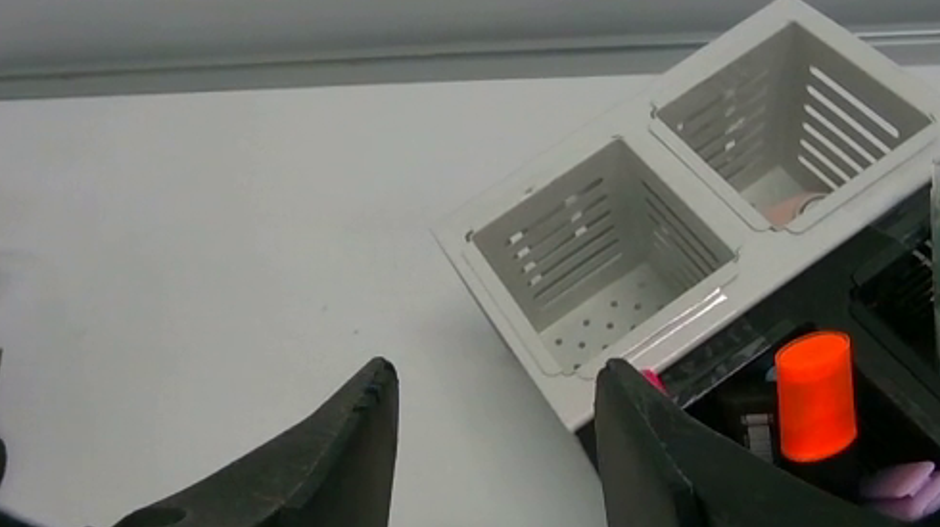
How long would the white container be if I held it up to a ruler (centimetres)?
18

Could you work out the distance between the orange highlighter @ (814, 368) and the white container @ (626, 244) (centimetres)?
16

